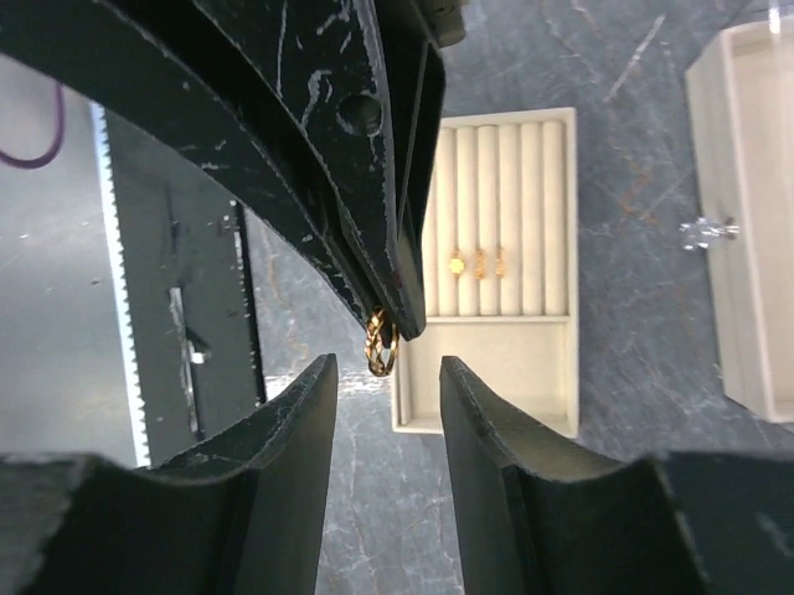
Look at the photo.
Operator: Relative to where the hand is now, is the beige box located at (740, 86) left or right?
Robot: Right
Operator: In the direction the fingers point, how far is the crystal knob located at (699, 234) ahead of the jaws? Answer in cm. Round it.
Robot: Approximately 14 cm
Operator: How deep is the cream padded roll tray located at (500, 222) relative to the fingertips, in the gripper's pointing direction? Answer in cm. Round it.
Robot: Approximately 19 cm
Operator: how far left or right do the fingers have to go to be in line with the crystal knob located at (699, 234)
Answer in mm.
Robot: Right by 191 mm
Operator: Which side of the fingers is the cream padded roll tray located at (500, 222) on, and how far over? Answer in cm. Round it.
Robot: Right by 8 cm
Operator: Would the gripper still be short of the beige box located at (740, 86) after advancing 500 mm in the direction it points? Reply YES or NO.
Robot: NO
